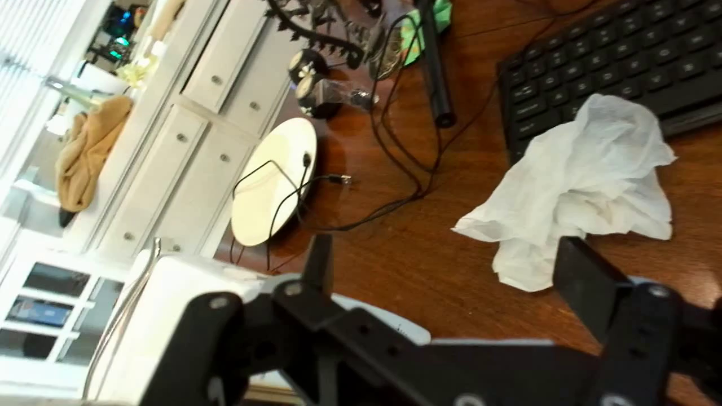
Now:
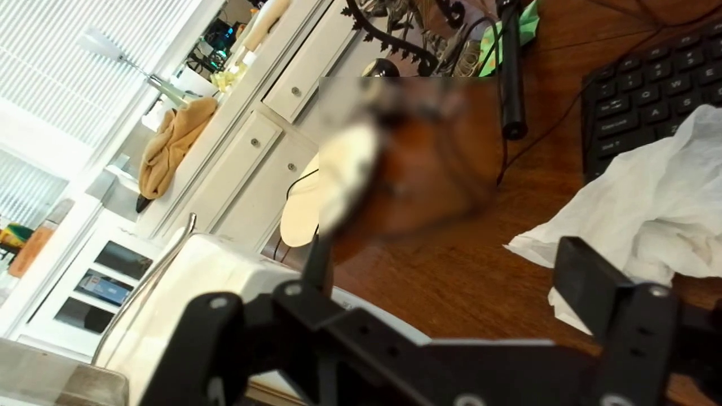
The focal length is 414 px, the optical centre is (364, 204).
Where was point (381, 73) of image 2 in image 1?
[309, 64]
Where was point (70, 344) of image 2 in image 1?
[11, 375]
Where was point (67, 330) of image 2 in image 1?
[6, 362]
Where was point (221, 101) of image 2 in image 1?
[135, 97]
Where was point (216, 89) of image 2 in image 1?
[127, 85]
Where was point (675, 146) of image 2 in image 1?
[577, 130]
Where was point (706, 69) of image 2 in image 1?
[593, 57]
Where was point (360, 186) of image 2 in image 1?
[307, 179]
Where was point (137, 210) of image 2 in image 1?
[62, 224]
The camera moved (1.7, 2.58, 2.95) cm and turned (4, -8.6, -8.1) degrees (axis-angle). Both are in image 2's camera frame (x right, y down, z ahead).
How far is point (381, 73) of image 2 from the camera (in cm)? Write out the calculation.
In image 1: (309, 64)
Lens distortion: small
With the camera's turn undone = (309, 64) rotated by (-4, 8.6, 8.1) degrees = (389, 94)
Disparity in y = 94 - 73 = 21 px
Pixels from centre = 94 - 204 = -110 px
Depth = (focal length × move down - pixels from centre × move ahead) / disparity = (414 × 2.58 - (-110) × 2.95) / 21 = (1068.12 - (-324.5)) / 21 = 1392.62 / 21 = 66.3 cm
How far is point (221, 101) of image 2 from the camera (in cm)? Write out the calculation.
In image 1: (135, 97)
Lens distortion: small
With the camera's turn undone = (135, 97) rotated by (-4, 8.6, 8.1) degrees = (227, 109)
Disparity in y = 109 - 101 = 8 px, too small to triangulate
Estimated depth ≈ 167.5 cm
